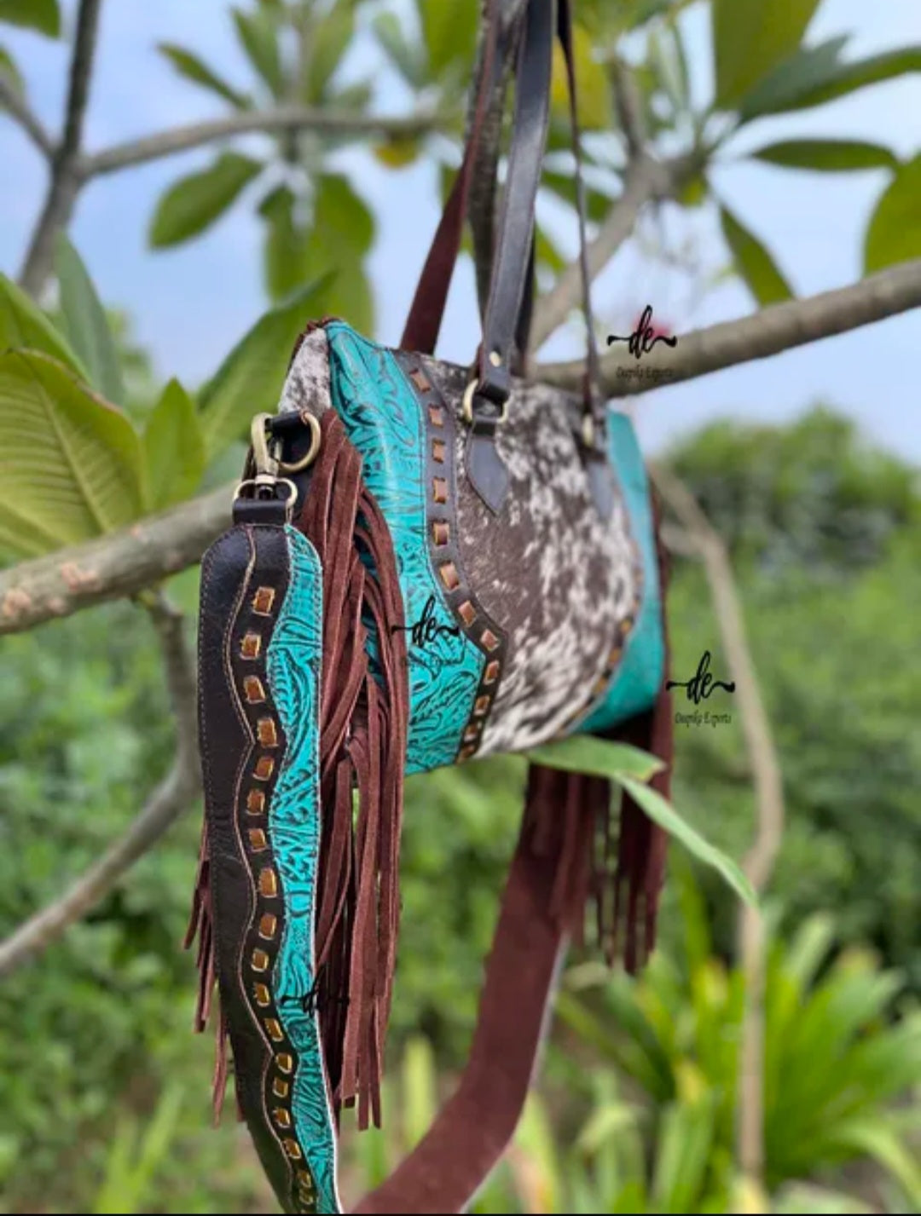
Question: Compute the norm of the vector from the dark brown leather trim @ column 452, row 547 to the green leaf @ column 824, row 78.
Answer: ~22.8 in

Question: Distance of the fringe tassel @ column 356, row 770 relative to the hair-on cowhide leather @ column 524, row 552?
Answer: ~7.0 in

Question: Give the depth of the dark brown leather trim @ column 452, row 547 relative to the camera.
Answer: ~34.4 in

Question: What's the camera depth reading for the green leaf @ column 824, row 78?
Answer: ~48.6 in

Question: What's the 3D distance the spot at column 48, row 397 to the turquoise tooled leather panel @ column 402, row 511?
Answer: ~9.1 in

Question: Along the optical axis, what's the offset from the spot at column 291, row 564 to the hair-on cowhide leather @ column 524, row 552?
Answer: ~5.8 in

